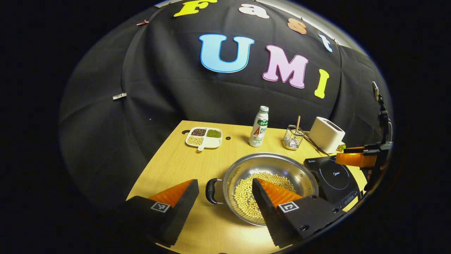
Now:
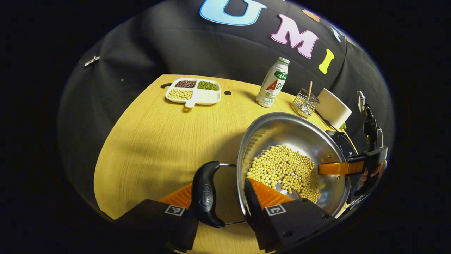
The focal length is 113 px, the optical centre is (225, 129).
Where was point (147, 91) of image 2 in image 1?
[172, 135]
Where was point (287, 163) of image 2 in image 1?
hidden
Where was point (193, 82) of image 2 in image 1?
[204, 130]
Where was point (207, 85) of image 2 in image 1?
[213, 133]
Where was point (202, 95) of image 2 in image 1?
[209, 142]
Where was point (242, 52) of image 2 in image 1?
[240, 100]
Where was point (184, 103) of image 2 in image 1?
[197, 147]
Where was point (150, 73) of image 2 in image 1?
[172, 116]
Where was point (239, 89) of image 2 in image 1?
[238, 133]
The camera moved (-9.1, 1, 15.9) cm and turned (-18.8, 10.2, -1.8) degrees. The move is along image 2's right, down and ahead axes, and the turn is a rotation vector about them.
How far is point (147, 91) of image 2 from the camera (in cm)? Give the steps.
In image 1: (172, 135)
Lens distortion: too large to triangulate
Depth ≈ 28.3 cm
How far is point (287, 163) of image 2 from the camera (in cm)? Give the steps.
In image 1: hidden, so can't triangulate
Depth ≈ 19.4 cm
